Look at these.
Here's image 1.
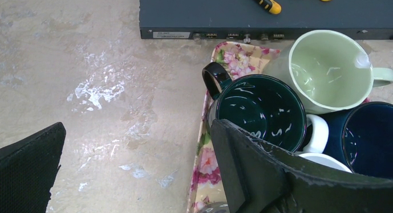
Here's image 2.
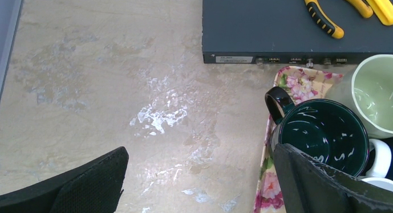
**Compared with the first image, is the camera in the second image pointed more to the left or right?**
left

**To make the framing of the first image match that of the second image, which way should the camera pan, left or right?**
left

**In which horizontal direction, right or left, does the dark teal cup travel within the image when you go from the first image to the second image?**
right

